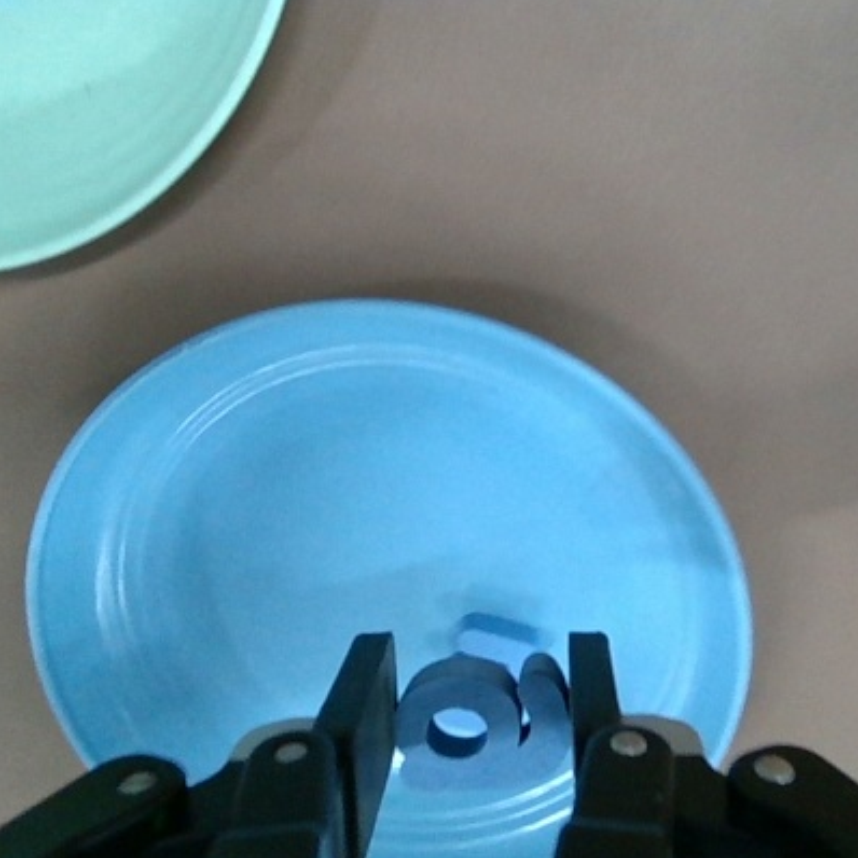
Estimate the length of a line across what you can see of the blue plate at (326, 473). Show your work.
Actual span ≈ 18.3 cm
Edges: (30, 549), (724, 523)
Span in pixels = √((724 - 30)² + (549 - 523)²) = 694 px
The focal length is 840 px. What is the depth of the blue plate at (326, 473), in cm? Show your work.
Distance = focal length · actual span / span in pixels = 840 · 18.3 / 694 = 22.1 cm
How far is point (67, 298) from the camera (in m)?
0.227
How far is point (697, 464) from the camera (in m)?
0.235
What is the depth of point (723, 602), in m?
0.223
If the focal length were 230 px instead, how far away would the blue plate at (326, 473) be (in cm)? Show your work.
Distance = focal length · actual span / span in pixels = 230 · 18.3 / 694 = 6.1 cm
